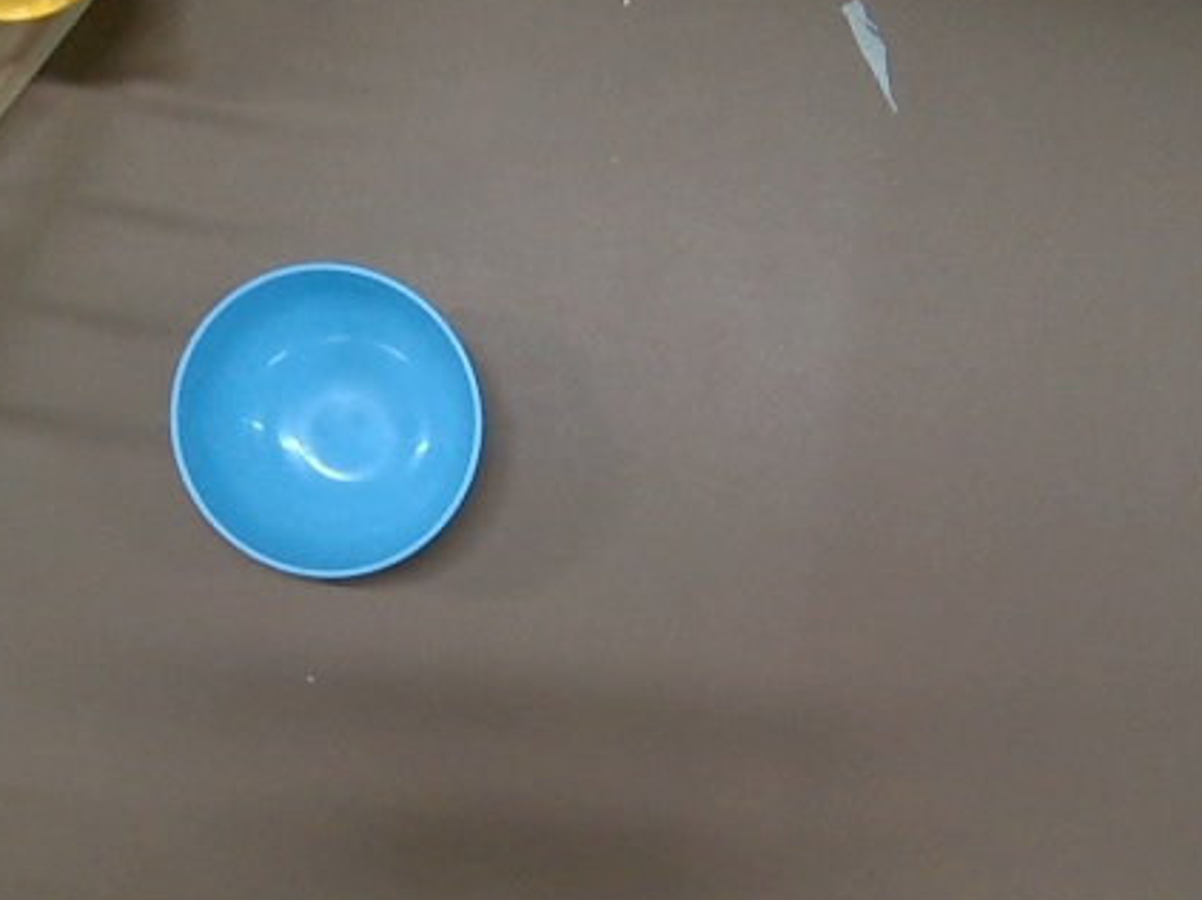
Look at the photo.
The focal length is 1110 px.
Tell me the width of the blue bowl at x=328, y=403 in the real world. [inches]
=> Something like 5.2 inches.
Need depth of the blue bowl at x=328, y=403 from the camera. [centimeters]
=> The blue bowl at x=328, y=403 sits about 50.9 centimeters away.
